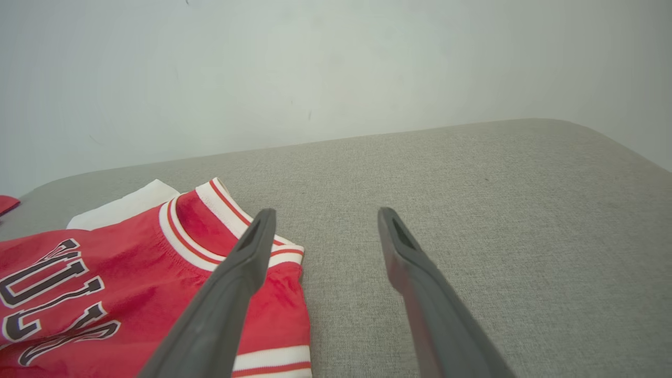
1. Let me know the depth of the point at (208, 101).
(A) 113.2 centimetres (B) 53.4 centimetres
(B)
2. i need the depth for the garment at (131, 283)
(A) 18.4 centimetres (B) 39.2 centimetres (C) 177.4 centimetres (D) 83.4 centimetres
(A)
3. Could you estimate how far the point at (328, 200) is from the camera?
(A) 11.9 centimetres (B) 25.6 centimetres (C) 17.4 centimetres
(B)
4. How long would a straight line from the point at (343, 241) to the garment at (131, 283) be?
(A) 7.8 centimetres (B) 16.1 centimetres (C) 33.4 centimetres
(B)
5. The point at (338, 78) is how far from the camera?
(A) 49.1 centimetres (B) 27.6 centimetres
(A)
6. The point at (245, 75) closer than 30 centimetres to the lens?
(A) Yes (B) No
(B)
